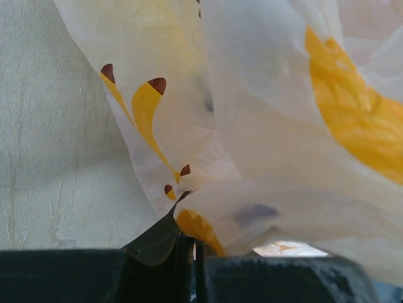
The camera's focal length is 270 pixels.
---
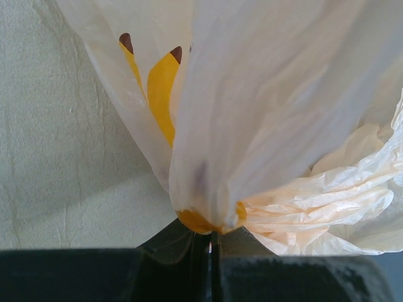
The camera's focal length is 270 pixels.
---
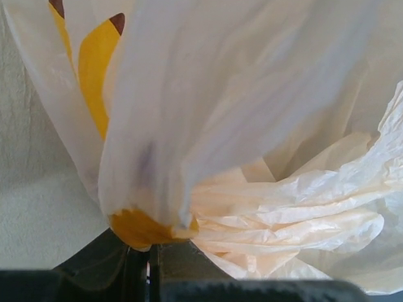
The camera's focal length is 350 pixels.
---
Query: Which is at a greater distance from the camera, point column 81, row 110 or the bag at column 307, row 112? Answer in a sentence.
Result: The farther one is the bag at column 307, row 112.
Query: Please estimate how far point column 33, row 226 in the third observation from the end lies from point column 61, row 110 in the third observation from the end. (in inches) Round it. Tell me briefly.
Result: About 3 inches.
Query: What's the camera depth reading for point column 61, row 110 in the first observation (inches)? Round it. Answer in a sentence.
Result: I'd say 6 inches.
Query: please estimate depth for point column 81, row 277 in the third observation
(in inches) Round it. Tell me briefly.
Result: 3 inches or so.
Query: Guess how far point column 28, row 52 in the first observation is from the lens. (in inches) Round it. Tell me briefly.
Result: Roughly 6 inches.
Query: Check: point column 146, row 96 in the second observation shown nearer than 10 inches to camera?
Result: yes
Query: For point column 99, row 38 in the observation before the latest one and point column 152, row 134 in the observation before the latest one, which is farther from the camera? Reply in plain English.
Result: Point column 152, row 134 in the observation before the latest one, I'd say.
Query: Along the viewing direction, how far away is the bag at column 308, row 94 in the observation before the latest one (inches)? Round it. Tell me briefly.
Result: Close to 7 inches.
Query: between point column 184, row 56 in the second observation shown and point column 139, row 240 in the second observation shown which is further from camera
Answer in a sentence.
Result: Point column 139, row 240 in the second observation shown is further away.
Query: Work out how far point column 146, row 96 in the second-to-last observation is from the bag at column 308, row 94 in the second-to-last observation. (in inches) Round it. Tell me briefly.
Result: Just about 4 inches.
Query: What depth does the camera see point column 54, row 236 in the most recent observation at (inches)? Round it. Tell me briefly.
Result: 7 inches.
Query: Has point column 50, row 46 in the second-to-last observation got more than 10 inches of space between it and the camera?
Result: no
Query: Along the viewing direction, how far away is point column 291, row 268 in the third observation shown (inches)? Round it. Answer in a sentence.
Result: The camera is 9 inches from point column 291, row 268 in the third observation shown.
